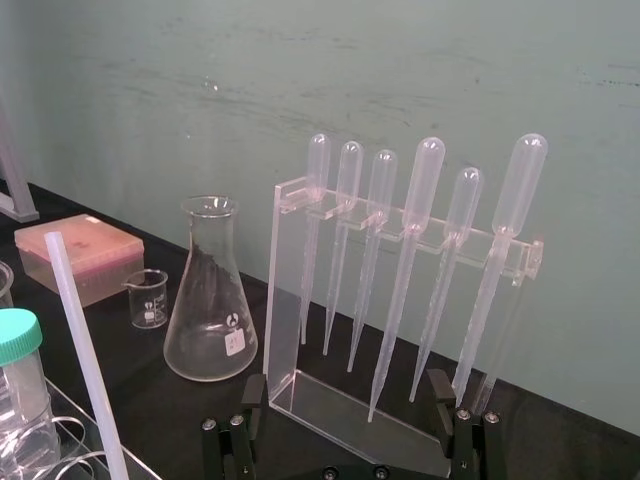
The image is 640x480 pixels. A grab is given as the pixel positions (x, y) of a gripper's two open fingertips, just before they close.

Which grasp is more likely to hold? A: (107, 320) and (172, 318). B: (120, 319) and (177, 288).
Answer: B

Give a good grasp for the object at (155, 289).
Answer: [[114, 307], [179, 298]]

